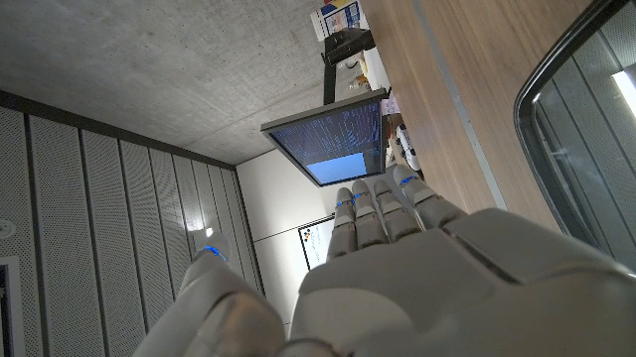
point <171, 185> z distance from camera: 67.3 inches.
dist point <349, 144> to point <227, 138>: 60.7 inches.
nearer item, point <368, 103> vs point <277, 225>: Point <368, 103>.
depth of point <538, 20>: 5.7 inches.
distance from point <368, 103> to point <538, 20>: 18.3 inches.
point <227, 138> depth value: 77.8 inches.
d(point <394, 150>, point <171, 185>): 65.1 inches.
